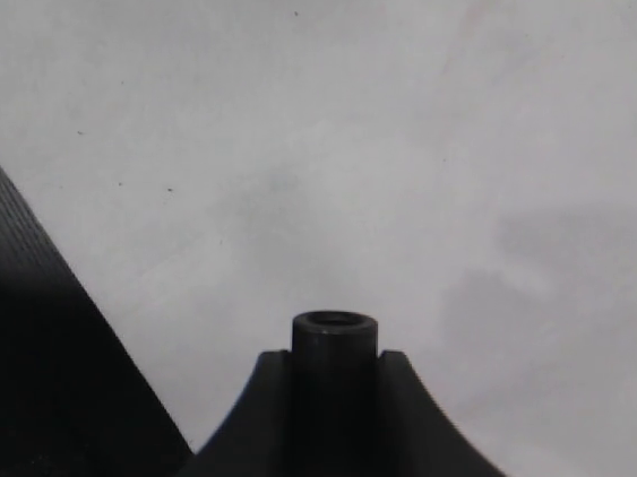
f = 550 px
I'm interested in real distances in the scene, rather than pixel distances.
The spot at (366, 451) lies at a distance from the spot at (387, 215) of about 187 mm.
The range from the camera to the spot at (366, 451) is 108 mm.
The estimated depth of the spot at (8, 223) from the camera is 281 mm.
